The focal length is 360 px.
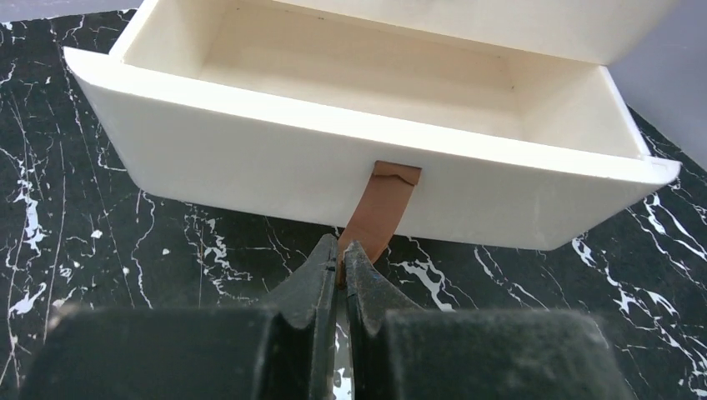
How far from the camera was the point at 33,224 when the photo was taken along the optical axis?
24.4cm

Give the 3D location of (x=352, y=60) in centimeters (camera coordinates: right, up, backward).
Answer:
(0.4, 10.7, -26.8)

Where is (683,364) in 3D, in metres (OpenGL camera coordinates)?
(0.267, -0.128, -0.283)

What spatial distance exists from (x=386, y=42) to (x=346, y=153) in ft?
0.567

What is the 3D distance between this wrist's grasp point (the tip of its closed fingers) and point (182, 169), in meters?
0.083

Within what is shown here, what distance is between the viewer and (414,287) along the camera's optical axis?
0.901ft

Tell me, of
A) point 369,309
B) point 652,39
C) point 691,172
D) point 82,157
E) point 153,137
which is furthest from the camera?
point 652,39

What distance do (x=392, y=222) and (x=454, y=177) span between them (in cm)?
3.3

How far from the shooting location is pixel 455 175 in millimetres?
154

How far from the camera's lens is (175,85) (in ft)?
0.443

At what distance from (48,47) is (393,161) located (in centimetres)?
36.8

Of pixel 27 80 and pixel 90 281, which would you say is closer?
pixel 90 281

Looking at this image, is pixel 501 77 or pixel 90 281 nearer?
pixel 90 281

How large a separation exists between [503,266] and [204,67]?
274 mm

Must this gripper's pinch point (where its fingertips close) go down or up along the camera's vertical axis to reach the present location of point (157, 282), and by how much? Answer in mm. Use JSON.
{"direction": "down", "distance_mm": 35}

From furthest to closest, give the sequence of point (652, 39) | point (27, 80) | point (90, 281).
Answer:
point (652, 39) → point (27, 80) → point (90, 281)

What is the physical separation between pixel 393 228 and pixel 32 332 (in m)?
0.225

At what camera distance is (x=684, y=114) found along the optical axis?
0.460m

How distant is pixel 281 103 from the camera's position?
0.457 ft

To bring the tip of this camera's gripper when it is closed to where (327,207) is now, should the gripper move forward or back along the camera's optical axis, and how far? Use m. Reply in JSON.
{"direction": "forward", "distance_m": 0.034}

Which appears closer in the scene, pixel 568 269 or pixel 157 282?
pixel 157 282

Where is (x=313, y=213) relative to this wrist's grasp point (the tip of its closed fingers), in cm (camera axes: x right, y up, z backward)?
(-1.5, 1.2, -3.9)

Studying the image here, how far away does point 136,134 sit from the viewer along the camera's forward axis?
0.488 feet

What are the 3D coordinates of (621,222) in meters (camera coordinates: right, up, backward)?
(0.271, -0.019, -0.352)

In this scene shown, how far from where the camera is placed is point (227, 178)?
169 millimetres

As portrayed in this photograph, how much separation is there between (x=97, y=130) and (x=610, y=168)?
1.148ft

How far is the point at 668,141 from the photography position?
442mm
